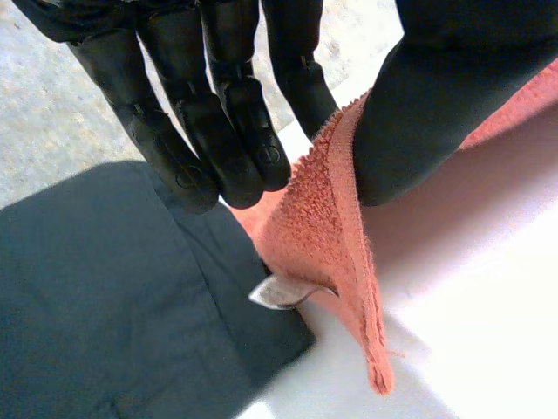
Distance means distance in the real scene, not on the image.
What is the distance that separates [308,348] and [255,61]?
575 millimetres

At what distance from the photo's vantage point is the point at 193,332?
227 mm

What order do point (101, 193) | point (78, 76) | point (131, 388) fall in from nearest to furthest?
point (131, 388) < point (101, 193) < point (78, 76)

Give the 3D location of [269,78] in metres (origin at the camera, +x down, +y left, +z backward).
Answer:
(-0.267, 0.020, -0.678)

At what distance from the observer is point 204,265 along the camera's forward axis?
25.4 centimetres

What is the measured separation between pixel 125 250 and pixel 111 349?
0.067 metres

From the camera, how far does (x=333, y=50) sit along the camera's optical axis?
2.352 ft

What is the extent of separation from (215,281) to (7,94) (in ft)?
1.743

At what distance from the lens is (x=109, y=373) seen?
0.679 ft

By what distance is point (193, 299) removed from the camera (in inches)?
9.34

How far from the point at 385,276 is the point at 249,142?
165 mm

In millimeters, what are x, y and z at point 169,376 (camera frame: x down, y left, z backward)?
(102, 69, -212)

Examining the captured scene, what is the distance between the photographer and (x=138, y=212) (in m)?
0.264

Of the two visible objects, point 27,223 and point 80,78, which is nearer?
point 27,223

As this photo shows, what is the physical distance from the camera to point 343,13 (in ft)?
2.311

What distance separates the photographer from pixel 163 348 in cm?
21.8

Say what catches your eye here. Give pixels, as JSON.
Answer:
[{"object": "small pale label", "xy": [282, 292]}]

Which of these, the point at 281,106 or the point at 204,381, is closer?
the point at 204,381
